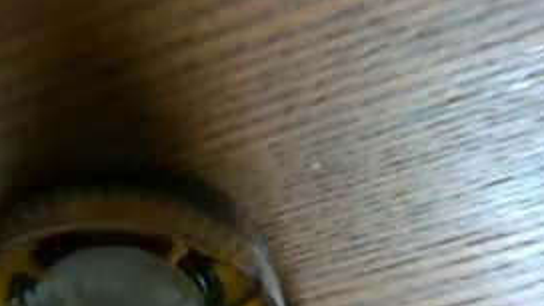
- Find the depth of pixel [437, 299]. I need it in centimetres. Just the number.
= 10.3
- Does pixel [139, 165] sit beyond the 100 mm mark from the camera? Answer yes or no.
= no
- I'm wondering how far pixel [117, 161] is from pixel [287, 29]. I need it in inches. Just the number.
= 1.1
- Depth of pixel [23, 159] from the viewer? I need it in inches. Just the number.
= 3.3
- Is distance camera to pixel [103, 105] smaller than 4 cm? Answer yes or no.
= no
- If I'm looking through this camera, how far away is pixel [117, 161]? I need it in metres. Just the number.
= 0.086
